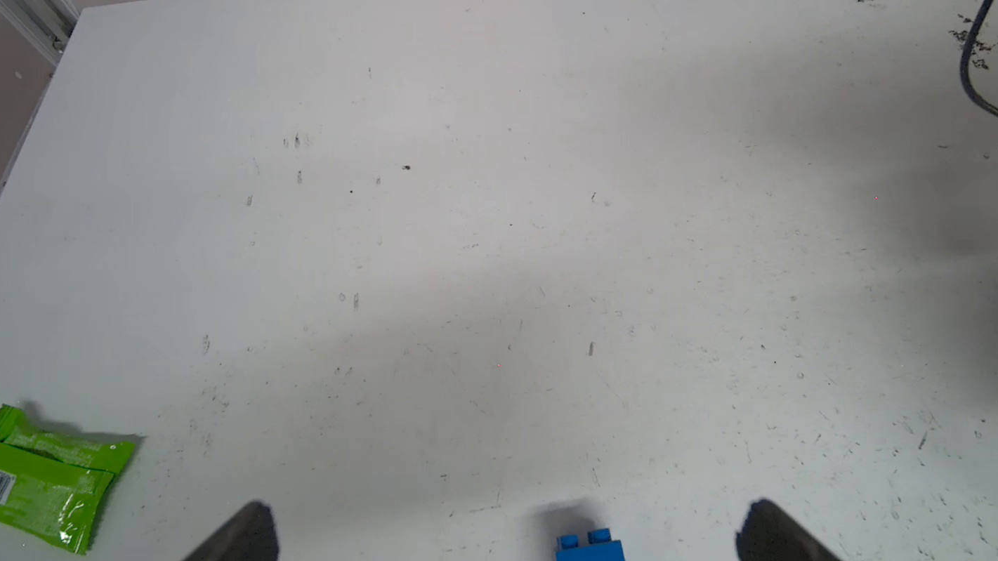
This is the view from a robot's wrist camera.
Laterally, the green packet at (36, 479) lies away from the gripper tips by 25.5 centimetres left.
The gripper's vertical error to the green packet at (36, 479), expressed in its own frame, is 13.1 centimetres down.
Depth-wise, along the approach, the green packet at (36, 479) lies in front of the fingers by 11.7 centimetres.
